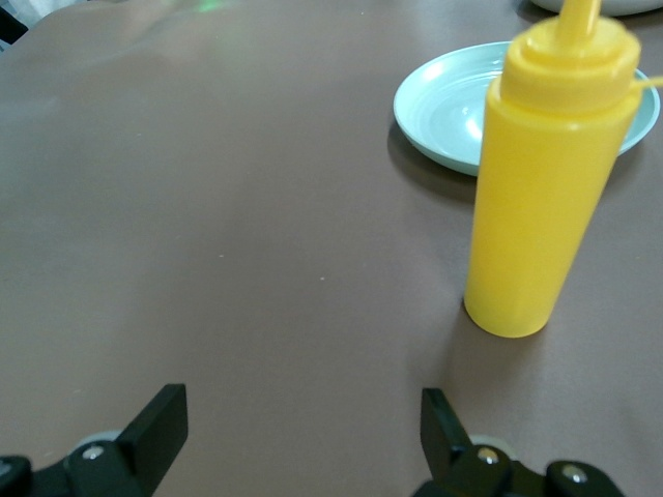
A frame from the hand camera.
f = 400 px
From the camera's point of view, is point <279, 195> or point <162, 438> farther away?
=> point <279, 195>
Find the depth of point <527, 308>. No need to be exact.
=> 19 centimeters
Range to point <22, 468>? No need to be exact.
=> 10 centimeters
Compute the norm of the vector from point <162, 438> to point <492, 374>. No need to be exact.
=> 16 centimeters
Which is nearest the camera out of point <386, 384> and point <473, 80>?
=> point <386, 384>
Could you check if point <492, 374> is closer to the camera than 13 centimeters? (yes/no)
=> no
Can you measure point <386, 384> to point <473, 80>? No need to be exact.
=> 31 centimeters
